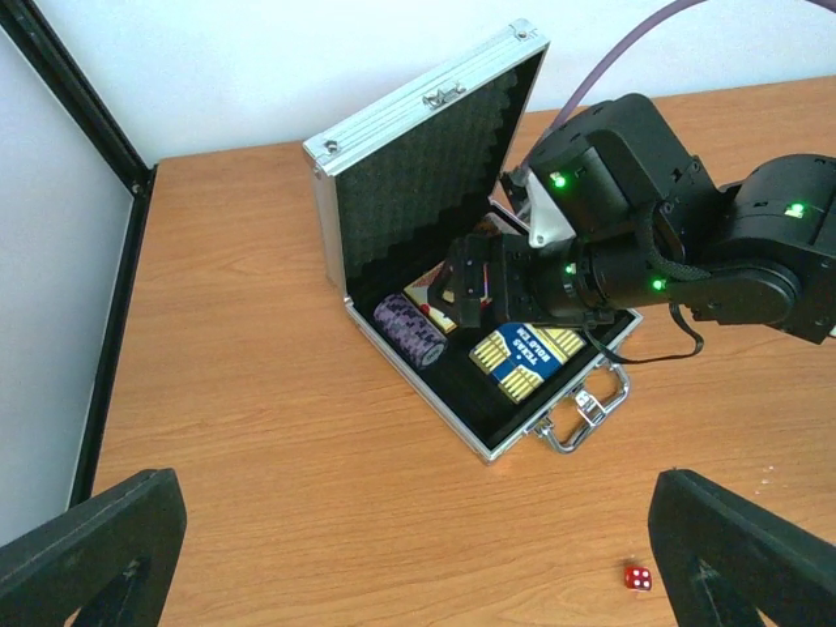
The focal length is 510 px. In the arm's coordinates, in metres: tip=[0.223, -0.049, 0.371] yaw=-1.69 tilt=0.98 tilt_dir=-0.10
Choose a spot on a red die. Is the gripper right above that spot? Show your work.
Red die: at (636, 578)
Spot straight below the gripper: (436, 594)
Offset right in the picture ≈ 0.156 m
Offset up in the picture ≈ 0.011 m
Picture right, in the arm's axes = (cos(yaw), sin(yaw)) = (cos(-1.69), sin(-1.69)) = (-0.119, -0.993)
Picture up, in the arm's axes = (-sin(yaw), cos(yaw)) = (0.993, -0.119)
Move = offset right × picture right + offset up × picture up = 0.156 × (-0.119, -0.993) + 0.011 × (0.993, -0.119) = (-0.008, -0.156) m
Goal = tip + move = (0.223, -0.049) + (-0.008, -0.156) = (0.215, -0.205) m
Length of the move = √((-0.008)² + (-0.156)²) = 0.156 m
Lined up (within 0.02 m)? 0.156 ≥ 0.02, so no
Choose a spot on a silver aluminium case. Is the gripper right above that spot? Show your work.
Silver aluminium case: at (353, 140)
Spot straight below the gripper: (436, 594)
Offset right in the picture ≈ -0.045 m
Offset up in the picture ≈ 0.251 m
Picture right, in the arm's axes = (cos(yaw), sin(yaw)) = (cos(-1.69), sin(-1.69)) = (-0.119, -0.993)
Picture up, in the arm's axes = (-sin(yaw), cos(yaw)) = (0.993, -0.119)
Move = offset right × picture right + offset up × picture up = -0.045 × (-0.119, -0.993) + 0.251 × (0.993, -0.119) = (0.255, 0.015) m
Goal = tip + move = (0.223, -0.049) + (0.255, 0.015) = (0.478, -0.034) m
Length of the move = √(0.255² + 0.015²) = 0.255 m
Lined up (within 0.02 m)? 0.255 ≥ 0.02, so no
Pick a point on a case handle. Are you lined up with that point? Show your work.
Case handle: at (593, 410)
Spot straight below the gripper: (436, 594)
Offset right in the picture ≈ 0.146 m
Offset up in the picture ≈ 0.146 m
Picture right, in the arm's axes = (cos(yaw), sin(yaw)) = (cos(-1.69), sin(-1.69)) = (-0.119, -0.993)
Picture up, in the arm's axes = (-sin(yaw), cos(yaw)) = (0.993, -0.119)
Move = offset right × picture right + offset up × picture up = 0.146 × (-0.119, -0.993) + 0.146 × (0.993, -0.119) = (0.128, -0.162) m
Goal = tip + move = (0.223, -0.049) + (0.128, -0.162) = (0.351, -0.211) m
Length of the move = √(0.128² + (-0.162)²) = 0.206 m
Lined up (within 0.02 m)? 0.206 ≥ 0.02, so no
